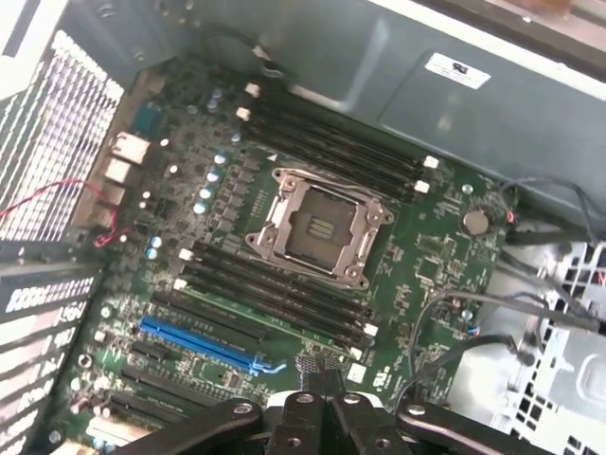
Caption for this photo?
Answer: A robot gripper reaches into an open computer case holding a green motherboard.
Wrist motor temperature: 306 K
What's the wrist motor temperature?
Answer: The wrist motor temperature is 306 K.
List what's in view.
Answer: A circuit board with a processor socket, memory slots, a blue expansion slot, a coin battery, cables, a metal case with vents and a gripper.
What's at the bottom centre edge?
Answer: a black gripper
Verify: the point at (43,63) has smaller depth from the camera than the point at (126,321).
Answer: Yes
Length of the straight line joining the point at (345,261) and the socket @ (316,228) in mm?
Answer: About 33 mm
